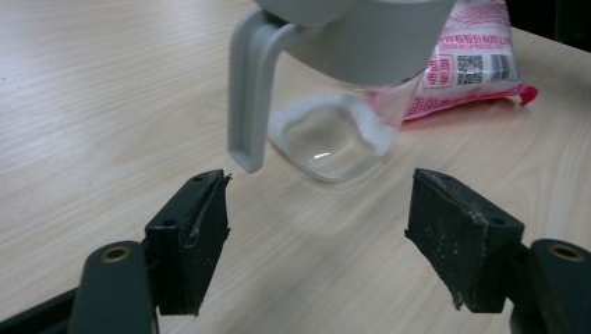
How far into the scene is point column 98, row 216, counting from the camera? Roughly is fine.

15 cm

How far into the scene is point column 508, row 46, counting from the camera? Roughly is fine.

25 cm

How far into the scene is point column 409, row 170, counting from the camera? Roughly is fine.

20 cm

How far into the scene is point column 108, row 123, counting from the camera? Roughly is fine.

20 cm

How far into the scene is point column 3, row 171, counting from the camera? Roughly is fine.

16 cm

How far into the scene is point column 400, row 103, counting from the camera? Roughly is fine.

17 cm

